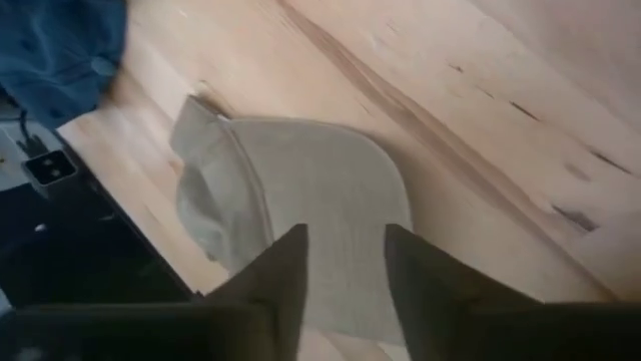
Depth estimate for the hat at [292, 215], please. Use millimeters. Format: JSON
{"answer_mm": 178}
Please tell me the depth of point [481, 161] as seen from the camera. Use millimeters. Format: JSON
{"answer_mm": 146}
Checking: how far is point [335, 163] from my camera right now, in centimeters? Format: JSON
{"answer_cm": 16.9}
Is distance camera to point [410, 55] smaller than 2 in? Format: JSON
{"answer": false}
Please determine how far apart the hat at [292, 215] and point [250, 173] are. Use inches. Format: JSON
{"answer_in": 1.4}
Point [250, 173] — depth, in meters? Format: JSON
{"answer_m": 0.187}
